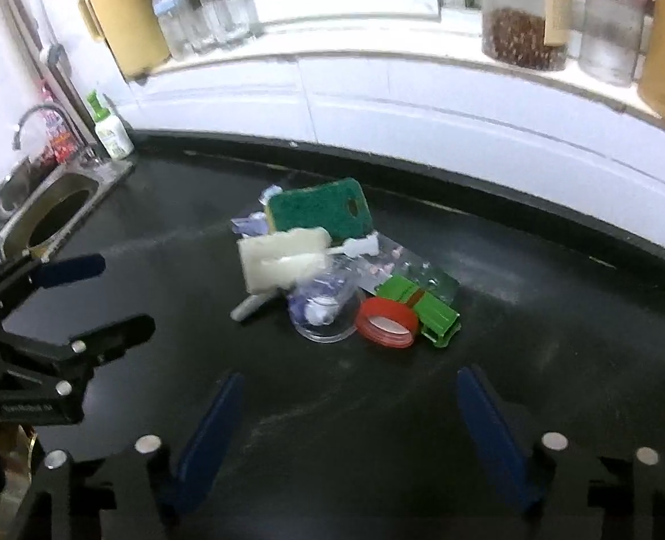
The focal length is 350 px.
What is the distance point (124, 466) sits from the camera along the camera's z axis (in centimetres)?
6.1

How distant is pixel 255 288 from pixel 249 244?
0.040 metres

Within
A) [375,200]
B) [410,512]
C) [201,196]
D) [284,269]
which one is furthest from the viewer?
[201,196]

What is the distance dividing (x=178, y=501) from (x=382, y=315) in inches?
8.85

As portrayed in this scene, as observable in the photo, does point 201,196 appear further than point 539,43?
Yes

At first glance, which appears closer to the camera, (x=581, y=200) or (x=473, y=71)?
(x=473, y=71)

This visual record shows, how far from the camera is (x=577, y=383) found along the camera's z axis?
9.26 inches

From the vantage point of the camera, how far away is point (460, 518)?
0.644ft

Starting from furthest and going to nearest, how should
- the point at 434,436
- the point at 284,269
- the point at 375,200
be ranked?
the point at 375,200 > the point at 284,269 > the point at 434,436

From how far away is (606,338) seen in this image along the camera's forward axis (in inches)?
9.83

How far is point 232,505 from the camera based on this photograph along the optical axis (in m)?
0.232

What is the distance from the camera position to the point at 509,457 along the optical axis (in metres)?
0.069

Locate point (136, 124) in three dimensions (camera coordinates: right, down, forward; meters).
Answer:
(-0.447, -0.332, 0.653)

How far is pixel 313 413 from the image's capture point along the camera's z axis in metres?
0.272

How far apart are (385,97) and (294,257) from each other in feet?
0.637

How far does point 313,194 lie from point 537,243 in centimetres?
24.4

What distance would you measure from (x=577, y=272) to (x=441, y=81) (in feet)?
0.778

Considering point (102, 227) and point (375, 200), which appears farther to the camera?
point (102, 227)

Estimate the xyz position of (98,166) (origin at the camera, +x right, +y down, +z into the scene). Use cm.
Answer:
(-57.6, -25.8, 68.7)

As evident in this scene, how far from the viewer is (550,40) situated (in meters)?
0.200

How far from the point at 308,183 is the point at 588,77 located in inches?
14.12

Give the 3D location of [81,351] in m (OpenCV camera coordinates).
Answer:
(-0.119, 0.036, 0.130)

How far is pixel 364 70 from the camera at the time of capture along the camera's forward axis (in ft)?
1.045
